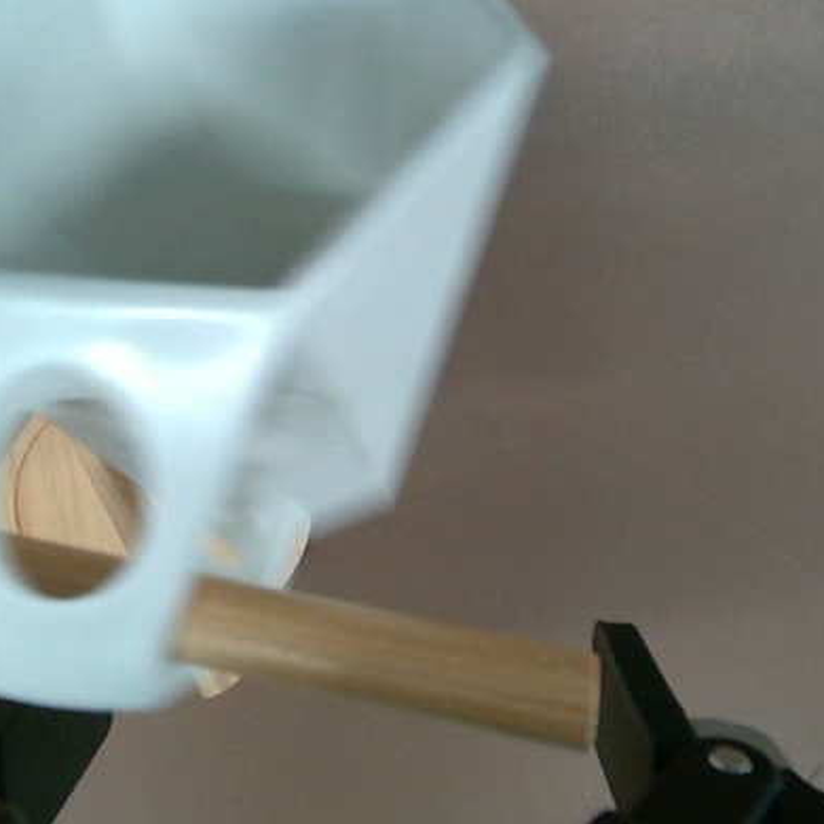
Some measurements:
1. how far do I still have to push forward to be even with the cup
5.6 cm
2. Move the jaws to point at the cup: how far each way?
5.1 cm to the left, 12.0 cm up
